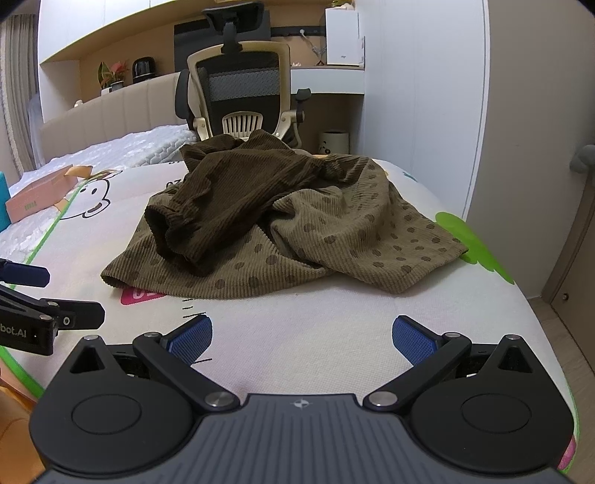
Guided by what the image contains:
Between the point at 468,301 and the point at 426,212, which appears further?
the point at 426,212

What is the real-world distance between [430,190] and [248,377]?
2.850ft

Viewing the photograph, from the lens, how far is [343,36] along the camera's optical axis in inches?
53.62

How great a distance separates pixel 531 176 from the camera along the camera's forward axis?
55.6 cm

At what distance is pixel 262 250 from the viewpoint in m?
0.28

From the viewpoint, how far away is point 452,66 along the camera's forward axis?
573mm

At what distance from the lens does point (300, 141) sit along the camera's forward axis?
4.318 ft

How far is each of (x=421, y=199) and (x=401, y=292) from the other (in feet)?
0.68

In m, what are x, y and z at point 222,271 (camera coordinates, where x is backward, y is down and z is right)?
(-0.264, 0.017, -0.075)

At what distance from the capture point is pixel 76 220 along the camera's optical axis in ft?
1.26

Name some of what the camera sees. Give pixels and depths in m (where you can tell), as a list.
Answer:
- potted plant [111, 75]: 1.438 m
- dark jar [143, 70]: 1.631 m
- pink box [40, 197]
- white desk [327, 77]: 1.443 m
- beige padded headboard [111, 115]: 1.401 m
- clothes [282, 227]: 0.292 m

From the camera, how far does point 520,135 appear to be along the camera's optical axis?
49.9 centimetres

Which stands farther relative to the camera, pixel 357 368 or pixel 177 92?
pixel 177 92

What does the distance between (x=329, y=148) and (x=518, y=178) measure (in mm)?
1625

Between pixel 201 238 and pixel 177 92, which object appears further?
pixel 177 92

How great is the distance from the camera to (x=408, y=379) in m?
0.06

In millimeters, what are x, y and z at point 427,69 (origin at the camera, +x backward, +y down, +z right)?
(-713, -602, 417)

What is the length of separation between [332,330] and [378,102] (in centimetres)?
138.8
